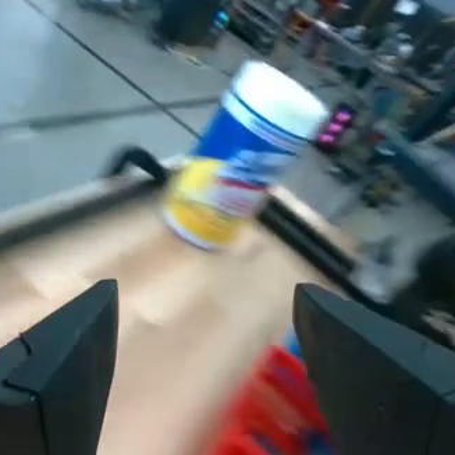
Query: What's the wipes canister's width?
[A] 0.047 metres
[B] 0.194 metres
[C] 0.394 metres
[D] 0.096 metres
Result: [D] 0.096 metres
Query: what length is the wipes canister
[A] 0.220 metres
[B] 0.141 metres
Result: [A] 0.220 metres
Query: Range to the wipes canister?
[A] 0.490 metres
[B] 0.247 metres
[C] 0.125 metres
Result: [A] 0.490 metres
